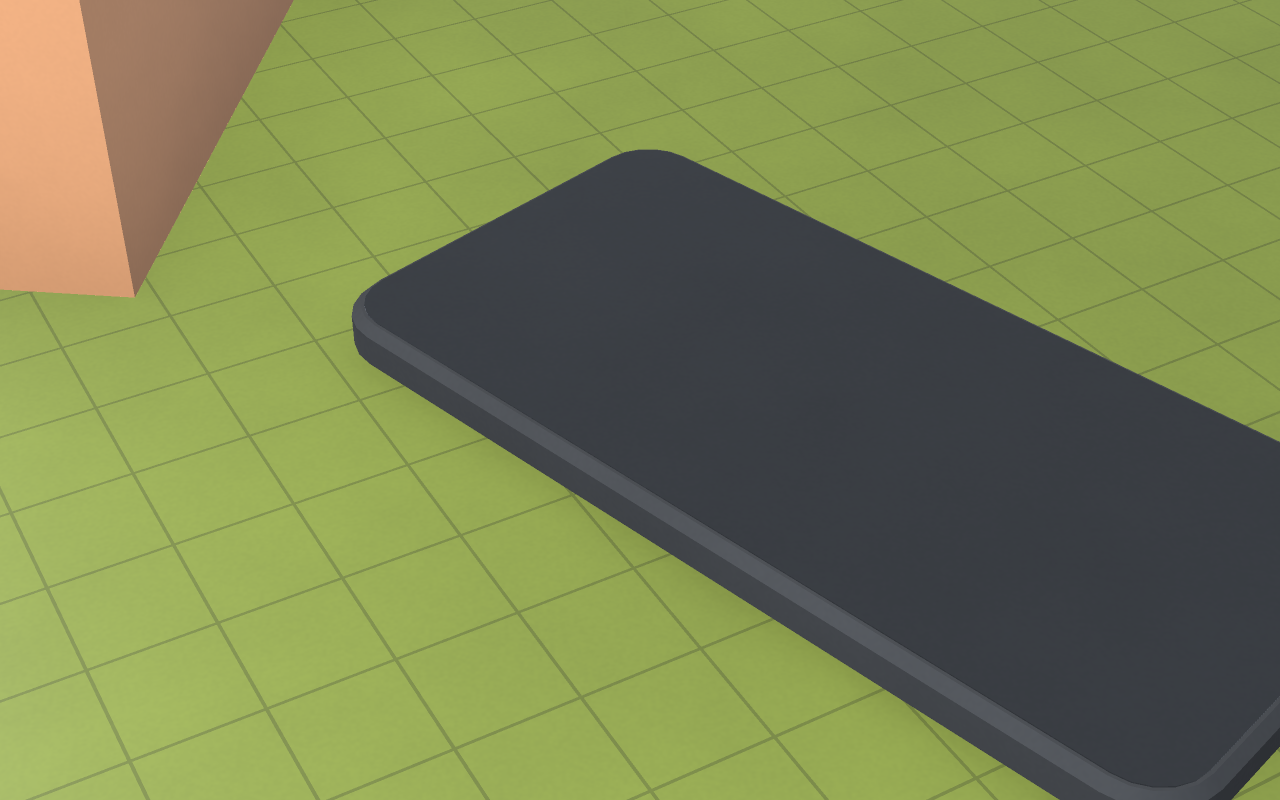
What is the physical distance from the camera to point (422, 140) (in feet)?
1.153

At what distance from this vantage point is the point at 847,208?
0.334 metres

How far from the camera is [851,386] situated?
0.280m

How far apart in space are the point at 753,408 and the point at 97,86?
0.357ft

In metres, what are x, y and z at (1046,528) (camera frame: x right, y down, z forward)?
(0.054, 0.017, 0.256)

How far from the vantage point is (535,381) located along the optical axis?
281mm

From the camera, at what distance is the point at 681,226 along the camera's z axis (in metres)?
0.314

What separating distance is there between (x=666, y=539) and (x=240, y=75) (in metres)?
0.151

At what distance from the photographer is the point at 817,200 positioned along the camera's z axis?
33.6 centimetres

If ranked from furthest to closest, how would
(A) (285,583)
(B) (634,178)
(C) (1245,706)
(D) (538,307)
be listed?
1. (B) (634,178)
2. (D) (538,307)
3. (A) (285,583)
4. (C) (1245,706)

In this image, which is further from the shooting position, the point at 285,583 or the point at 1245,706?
the point at 285,583

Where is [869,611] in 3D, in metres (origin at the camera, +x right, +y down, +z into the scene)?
(0.029, 0.026, 0.243)

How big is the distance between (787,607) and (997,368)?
0.189ft

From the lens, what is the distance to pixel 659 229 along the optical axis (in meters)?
0.313

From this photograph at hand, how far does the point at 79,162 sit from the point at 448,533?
86 mm

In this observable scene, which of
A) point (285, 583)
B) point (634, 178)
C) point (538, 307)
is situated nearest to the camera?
point (285, 583)

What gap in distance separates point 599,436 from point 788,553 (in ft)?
0.114

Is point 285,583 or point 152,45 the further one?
point 152,45

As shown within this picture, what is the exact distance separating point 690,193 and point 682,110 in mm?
44

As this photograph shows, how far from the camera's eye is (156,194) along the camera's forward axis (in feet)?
1.046

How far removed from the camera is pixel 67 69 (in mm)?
287

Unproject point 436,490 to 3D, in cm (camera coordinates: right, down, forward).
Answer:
(-2.9, 1.3, 27.4)
